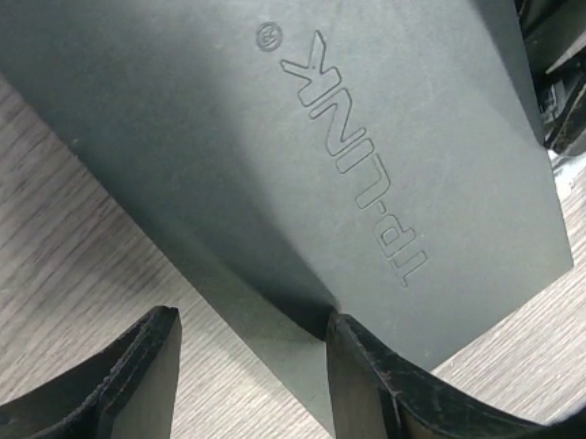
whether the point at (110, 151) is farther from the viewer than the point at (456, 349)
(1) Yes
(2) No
2
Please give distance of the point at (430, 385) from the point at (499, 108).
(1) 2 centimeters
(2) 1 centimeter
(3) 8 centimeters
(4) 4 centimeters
3
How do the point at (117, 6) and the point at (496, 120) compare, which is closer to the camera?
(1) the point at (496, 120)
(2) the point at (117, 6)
2
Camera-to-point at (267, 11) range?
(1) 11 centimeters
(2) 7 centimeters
1
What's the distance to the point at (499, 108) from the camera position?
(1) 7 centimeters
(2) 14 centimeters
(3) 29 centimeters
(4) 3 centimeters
2
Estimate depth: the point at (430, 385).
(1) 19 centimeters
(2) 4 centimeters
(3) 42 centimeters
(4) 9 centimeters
4
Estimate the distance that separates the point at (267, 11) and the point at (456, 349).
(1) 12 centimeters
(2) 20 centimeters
1
